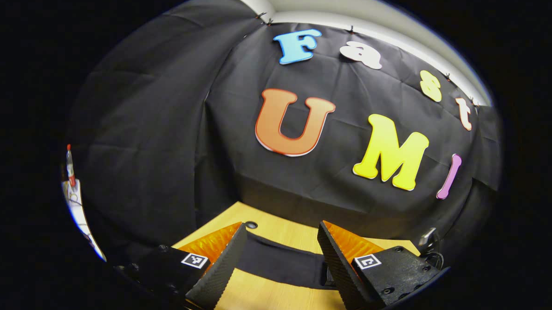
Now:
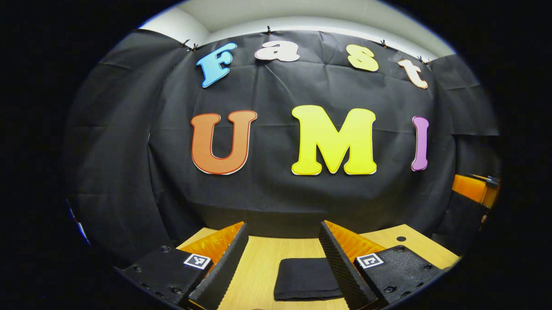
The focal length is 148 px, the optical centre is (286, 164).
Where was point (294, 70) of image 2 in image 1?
[376, 78]
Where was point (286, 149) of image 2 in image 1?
[353, 148]
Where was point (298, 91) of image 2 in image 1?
[376, 99]
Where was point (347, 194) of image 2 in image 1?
[386, 202]
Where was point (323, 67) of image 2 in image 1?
[399, 85]
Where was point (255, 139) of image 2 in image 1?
[327, 131]
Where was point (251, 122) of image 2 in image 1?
[328, 113]
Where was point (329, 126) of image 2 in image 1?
[394, 140]
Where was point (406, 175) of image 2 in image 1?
[430, 199]
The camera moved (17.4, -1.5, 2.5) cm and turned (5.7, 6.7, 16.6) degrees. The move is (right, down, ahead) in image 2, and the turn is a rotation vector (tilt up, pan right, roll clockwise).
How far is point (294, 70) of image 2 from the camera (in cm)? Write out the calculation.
In image 1: (376, 78)
Lens distortion: too large to triangulate
Depth ≈ 51.0 cm
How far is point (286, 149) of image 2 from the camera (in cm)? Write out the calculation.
In image 1: (353, 148)
Lens distortion: too large to triangulate
Depth ≈ 52.9 cm
